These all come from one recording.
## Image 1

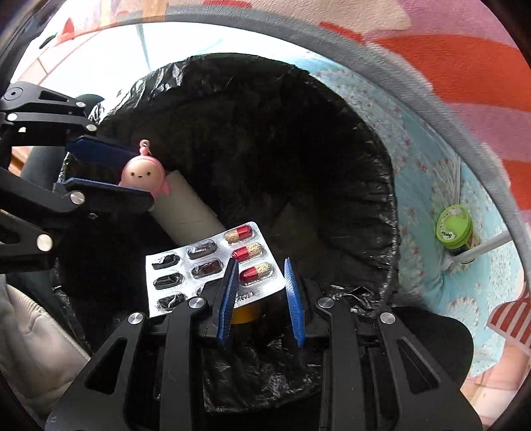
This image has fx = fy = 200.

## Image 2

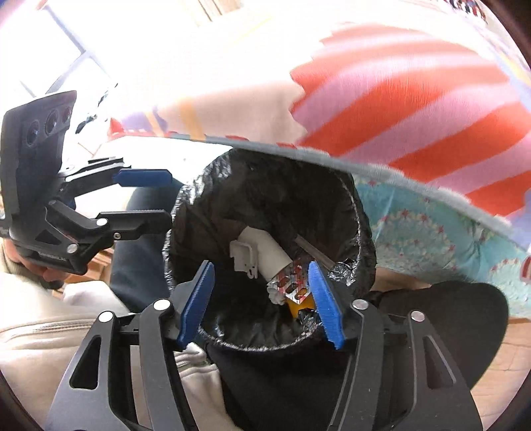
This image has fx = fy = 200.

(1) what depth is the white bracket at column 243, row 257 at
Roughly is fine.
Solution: 13 in.
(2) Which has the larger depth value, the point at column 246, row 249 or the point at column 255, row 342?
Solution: The point at column 246, row 249.
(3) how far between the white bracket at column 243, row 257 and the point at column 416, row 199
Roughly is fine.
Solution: 11 in.
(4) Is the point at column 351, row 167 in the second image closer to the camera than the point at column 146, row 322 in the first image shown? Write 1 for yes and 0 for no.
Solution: 0
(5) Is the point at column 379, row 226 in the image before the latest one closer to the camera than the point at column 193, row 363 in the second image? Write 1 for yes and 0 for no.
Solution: 1
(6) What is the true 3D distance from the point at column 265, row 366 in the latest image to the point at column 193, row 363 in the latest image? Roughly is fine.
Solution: 3 in.
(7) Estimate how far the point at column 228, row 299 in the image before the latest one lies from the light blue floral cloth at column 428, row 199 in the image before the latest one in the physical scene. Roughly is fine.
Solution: 12 in.
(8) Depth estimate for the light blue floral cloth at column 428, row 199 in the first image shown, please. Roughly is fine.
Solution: 9 in.
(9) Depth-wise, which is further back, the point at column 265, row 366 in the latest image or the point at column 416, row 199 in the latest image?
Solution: The point at column 416, row 199 in the latest image.
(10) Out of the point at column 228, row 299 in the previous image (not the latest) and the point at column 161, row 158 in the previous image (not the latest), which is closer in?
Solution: The point at column 228, row 299 in the previous image (not the latest).
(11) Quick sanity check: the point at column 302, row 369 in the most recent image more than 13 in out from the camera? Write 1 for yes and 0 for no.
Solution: 0
